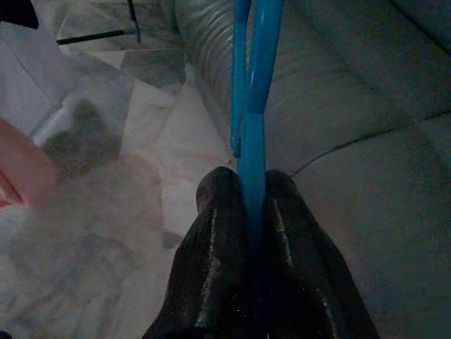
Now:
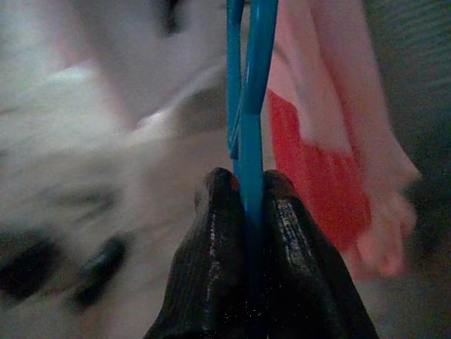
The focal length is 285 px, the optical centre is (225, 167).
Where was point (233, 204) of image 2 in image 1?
on the gripper
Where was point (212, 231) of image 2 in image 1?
on the gripper
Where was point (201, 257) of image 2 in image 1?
on the gripper
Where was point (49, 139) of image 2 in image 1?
out of view
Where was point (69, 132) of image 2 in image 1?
out of view
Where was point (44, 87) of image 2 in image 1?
out of view
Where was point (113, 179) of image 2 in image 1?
out of view
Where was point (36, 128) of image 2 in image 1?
out of view
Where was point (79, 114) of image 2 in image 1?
out of view
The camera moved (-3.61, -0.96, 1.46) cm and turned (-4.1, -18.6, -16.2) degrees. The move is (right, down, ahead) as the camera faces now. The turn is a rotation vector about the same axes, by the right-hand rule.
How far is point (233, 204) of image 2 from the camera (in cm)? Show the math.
Match in image 1: it moves with the camera, so can't triangulate
Depth ≈ 7.1 cm
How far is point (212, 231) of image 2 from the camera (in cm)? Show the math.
Match in image 1: it moves with the camera, so can't triangulate
Depth ≈ 6.2 cm
